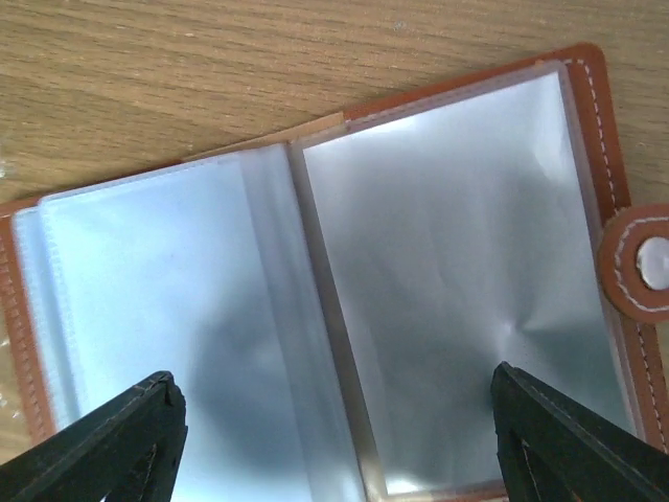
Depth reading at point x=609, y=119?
About 97 mm

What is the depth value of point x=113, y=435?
About 67 mm

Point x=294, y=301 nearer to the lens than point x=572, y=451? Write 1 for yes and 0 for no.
0

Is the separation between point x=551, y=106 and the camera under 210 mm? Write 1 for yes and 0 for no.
1

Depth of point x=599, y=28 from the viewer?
About 100 mm

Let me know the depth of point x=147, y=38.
About 110 mm

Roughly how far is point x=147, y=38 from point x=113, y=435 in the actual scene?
About 100 mm

